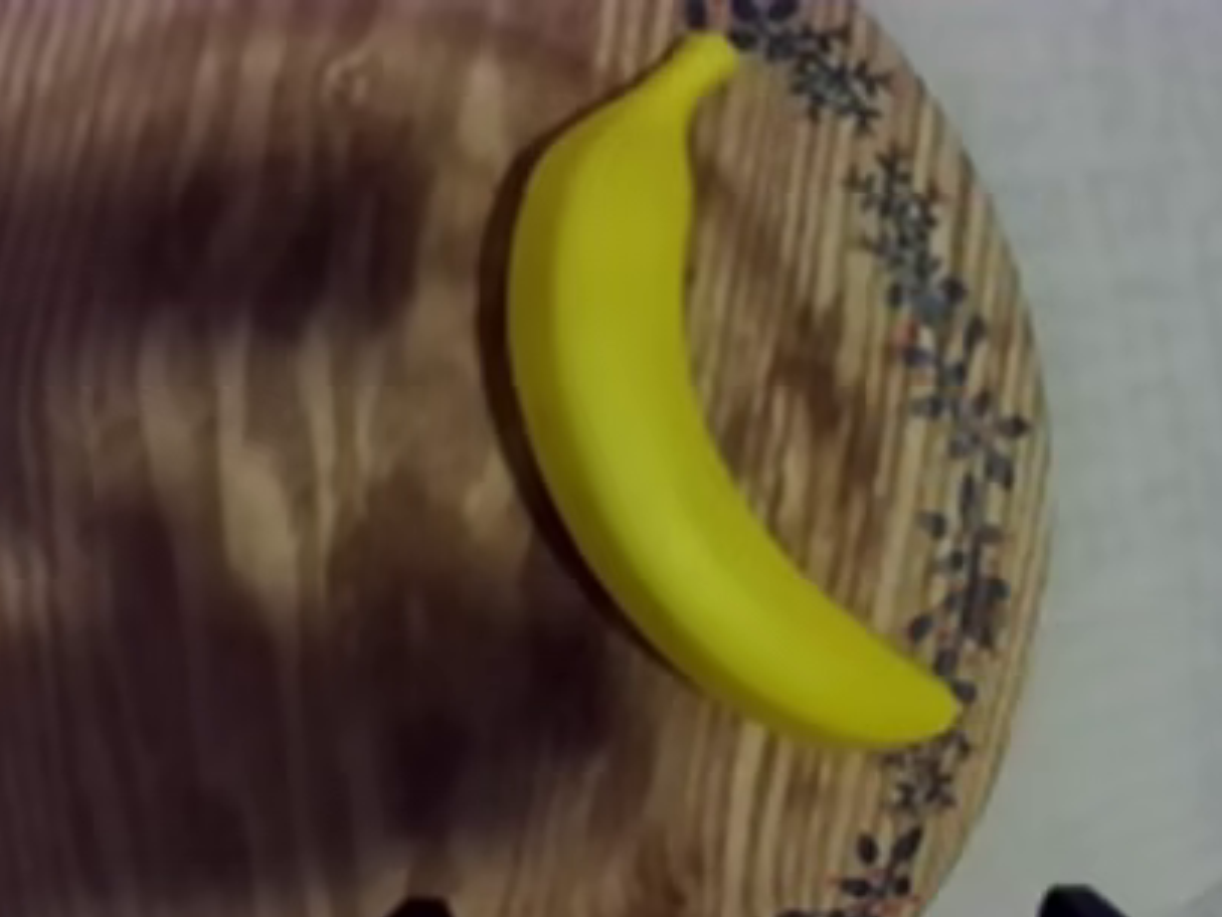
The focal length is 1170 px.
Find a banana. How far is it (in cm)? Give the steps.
Pixel: (725, 604)
Edges: (587, 116), (800, 738)
Size in the image = √((800 - 587)² + (738 - 116)²) = 657 px
Physical size ≈ 13.2 cm
Depth = focal length × physical size / size in the image = 1170 × 13.2 / 657 = 23.5 cm
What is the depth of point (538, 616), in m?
0.244
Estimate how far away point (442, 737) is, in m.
0.242
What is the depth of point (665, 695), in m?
0.253
